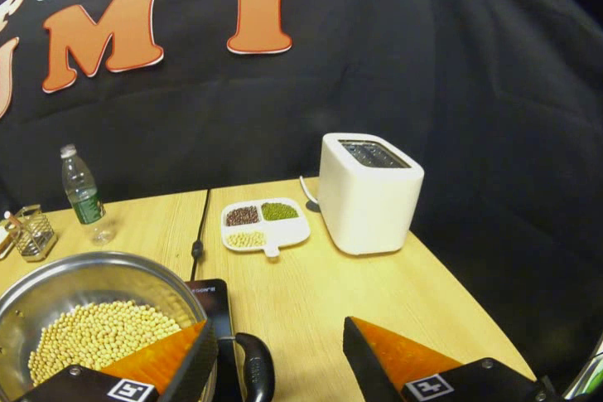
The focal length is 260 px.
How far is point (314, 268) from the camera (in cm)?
39.4
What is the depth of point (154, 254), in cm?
42.7
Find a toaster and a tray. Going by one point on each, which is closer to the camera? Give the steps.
Toaster: at (369, 191), depth: about 34.1 cm
Tray: at (264, 225), depth: about 47.5 cm
Compare the depths: 34.1 < 47.5
Closer: toaster
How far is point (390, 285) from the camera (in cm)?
34.7
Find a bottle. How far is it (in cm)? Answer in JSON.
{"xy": [82, 196], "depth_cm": 40.2}
